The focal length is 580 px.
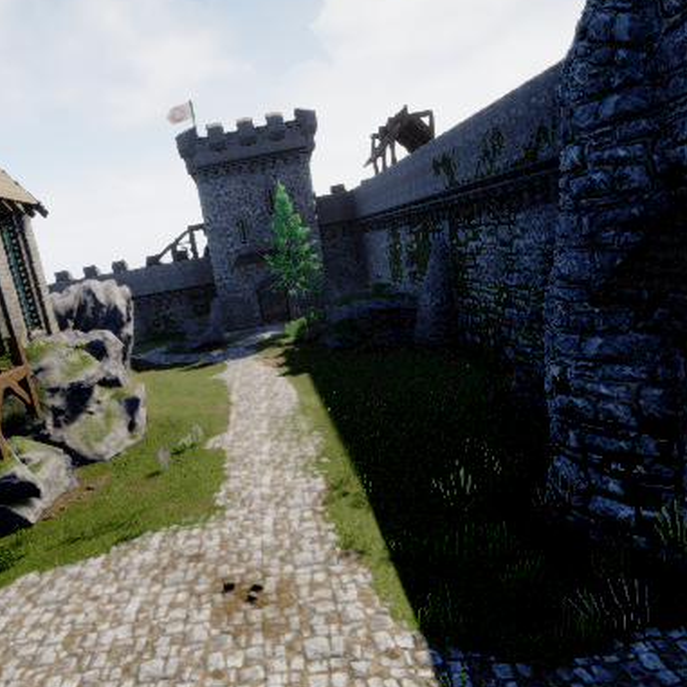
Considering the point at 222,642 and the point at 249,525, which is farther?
the point at 249,525

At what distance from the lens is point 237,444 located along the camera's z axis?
19573 millimetres

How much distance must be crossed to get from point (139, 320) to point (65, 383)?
1442 inches

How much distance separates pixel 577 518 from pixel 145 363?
3149 cm

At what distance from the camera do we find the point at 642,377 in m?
11.3

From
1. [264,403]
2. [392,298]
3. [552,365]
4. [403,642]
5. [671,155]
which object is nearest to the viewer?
[403,642]

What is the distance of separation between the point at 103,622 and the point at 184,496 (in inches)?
219

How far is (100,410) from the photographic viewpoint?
67.0 feet

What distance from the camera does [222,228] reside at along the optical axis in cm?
5155

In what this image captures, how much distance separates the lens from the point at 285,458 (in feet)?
58.6

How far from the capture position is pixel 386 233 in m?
45.8

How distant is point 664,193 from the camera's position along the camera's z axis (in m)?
10.8

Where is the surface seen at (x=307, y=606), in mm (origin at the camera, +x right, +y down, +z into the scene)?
(-670, 4805, 10094)

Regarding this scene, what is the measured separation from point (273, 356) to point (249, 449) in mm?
17743

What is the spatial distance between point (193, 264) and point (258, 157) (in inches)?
448

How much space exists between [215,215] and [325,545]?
4352 centimetres

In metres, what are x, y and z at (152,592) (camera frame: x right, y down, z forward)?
(-3.91, 5.09, 10.90)

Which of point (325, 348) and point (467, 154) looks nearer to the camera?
point (467, 154)

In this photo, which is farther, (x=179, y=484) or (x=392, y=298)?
(x=392, y=298)

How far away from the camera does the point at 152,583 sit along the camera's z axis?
11235 millimetres

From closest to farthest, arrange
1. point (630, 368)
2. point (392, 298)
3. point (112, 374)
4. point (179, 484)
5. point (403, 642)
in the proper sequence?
point (403, 642) < point (630, 368) < point (179, 484) < point (112, 374) < point (392, 298)

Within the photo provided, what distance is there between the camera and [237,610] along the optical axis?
33.2 ft

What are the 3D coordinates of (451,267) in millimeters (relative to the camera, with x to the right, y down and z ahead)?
(5391, -3804, 32044)
